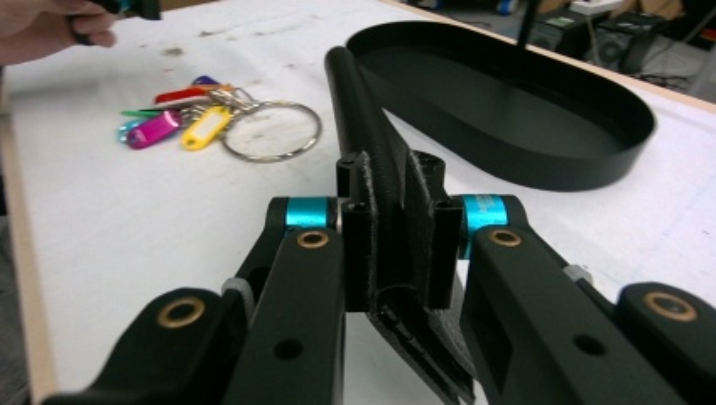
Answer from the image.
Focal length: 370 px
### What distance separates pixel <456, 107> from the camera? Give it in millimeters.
Somewhere near 343 millimeters.

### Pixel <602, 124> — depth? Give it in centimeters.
It's 31.8 centimeters away.

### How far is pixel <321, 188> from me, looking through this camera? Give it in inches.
10.2 inches, roughly.

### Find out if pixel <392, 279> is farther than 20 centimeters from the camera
No.

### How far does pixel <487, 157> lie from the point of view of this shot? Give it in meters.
Pixel <487, 157> sits about 0.265 meters away.

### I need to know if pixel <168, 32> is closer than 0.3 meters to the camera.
No.

